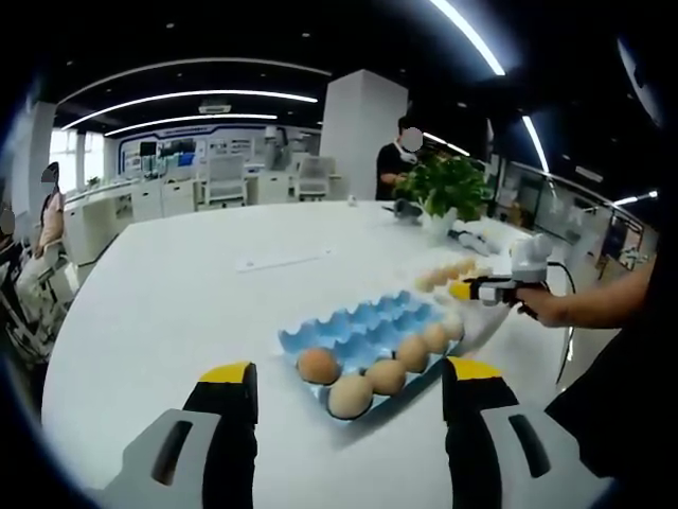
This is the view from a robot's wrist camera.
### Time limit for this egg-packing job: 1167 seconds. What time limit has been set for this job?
1167 seconds

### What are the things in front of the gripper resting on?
A white table

### Depth of the spot at pixel (268,389) from the viewer (centimeters)? Round it. Answer in JSON.
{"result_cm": 21}

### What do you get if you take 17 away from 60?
43

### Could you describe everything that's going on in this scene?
A gripper with yellow-tipped jaws is held over a white table, facing a blue tray partly filled with brown eggs. More eggs lie on the table to the right, where someone's arm holds another gripper device. Behind them are a leafy green plant, a person in dark clothes, and an office-like room with desks and chairs, with more people seated at the left.

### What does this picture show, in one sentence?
It shows a gripper's view of a partly filled egg tray on a table in a large indoor workspace, with people around.

